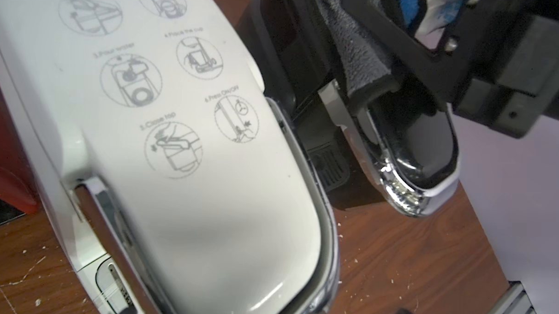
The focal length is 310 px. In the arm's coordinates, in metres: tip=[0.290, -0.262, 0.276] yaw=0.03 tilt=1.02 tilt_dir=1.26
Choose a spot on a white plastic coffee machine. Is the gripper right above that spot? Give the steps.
White plastic coffee machine: at (177, 125)
Going straight down, the gripper lands at: (240, 307)
Gap right in the picture ≈ -0.027 m
Gap up in the picture ≈ 0.062 m
Picture right, in the arm's axes = (cos(yaw), sin(yaw)) = (cos(0.03), sin(0.03)) = (1.000, 0.030)
Picture up, in the arm's axes = (-sin(yaw), cos(yaw)) = (-0.030, 1.000)
Move = gap right × picture right + gap up × picture up = -0.027 × (1.000, 0.030) + 0.062 × (-0.030, 1.000) = (-0.029, 0.061) m
New position = tip + move = (0.290, -0.262) + (-0.029, 0.061) = (0.261, -0.201) m
Length of the move = √((-0.029)² + 0.061²) = 0.068 m
Lined up (within 0.02 m)? 0.068 ≥ 0.02, so no
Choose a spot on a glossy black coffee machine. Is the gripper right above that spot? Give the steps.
Glossy black coffee machine: at (413, 136)
Going straight down, the gripper lands at: (240, 307)
Gap right in the picture ≈ 0.127 m
Gap up in the picture ≈ 0.092 m
Picture right, in the arm's axes = (cos(yaw), sin(yaw)) = (cos(0.03), sin(0.03)) = (1.000, 0.030)
Picture up, in the arm's axes = (-sin(yaw), cos(yaw)) = (-0.030, 1.000)
Move = gap right × picture right + gap up × picture up = 0.127 × (1.000, 0.030) + 0.092 × (-0.030, 1.000) = (0.124, 0.096) m
New position = tip + move = (0.290, -0.262) + (0.124, 0.096) = (0.414, -0.166) m
Length of the move = √(0.124² + 0.096²) = 0.157 m
Lined up (within 0.02 m)? 0.157 ≥ 0.02, so no
